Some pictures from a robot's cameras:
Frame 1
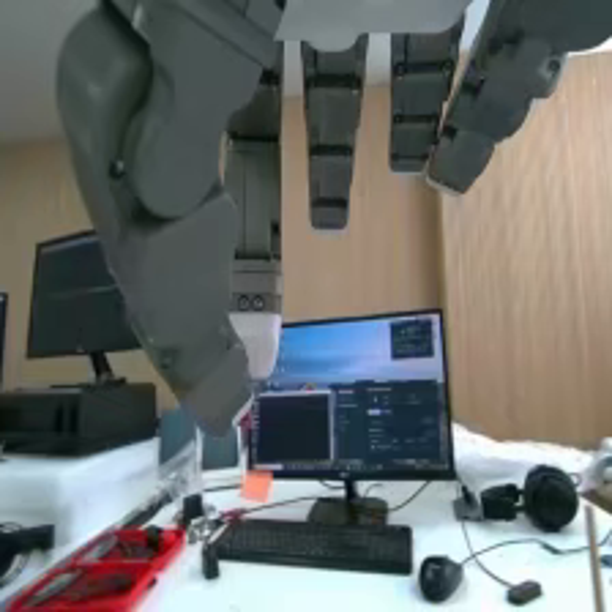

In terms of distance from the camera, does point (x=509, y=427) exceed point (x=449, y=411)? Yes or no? Yes
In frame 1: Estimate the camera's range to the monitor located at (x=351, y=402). 1.00 metres
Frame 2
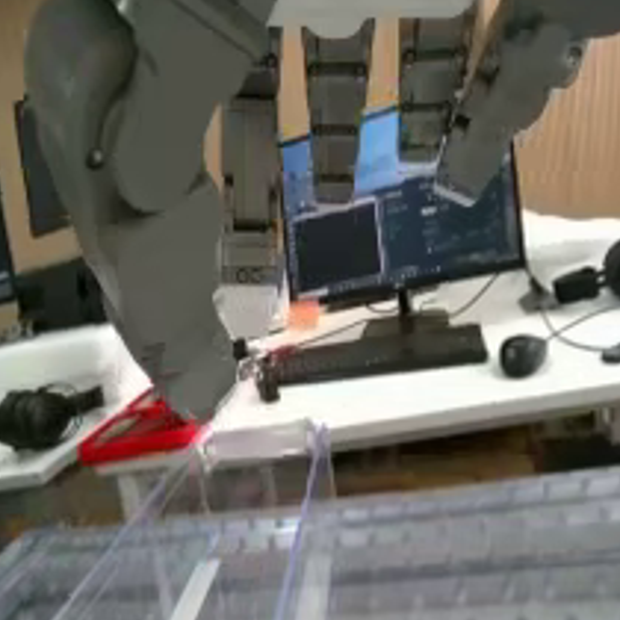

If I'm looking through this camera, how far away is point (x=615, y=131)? 2.14 metres
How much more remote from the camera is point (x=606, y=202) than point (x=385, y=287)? 1.23 metres
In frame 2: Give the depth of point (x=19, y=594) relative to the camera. 0.32 metres
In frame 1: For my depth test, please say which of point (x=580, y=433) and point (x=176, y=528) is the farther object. Point (x=580, y=433)
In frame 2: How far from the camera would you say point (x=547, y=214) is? 2.24 metres
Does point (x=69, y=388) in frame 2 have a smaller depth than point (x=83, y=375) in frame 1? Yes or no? Yes
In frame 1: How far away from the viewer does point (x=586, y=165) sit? 2.39 metres
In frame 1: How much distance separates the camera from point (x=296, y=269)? 2.84 metres
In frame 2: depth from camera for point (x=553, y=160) 2.20 metres
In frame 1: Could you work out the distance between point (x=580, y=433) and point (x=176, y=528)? 2.41 metres
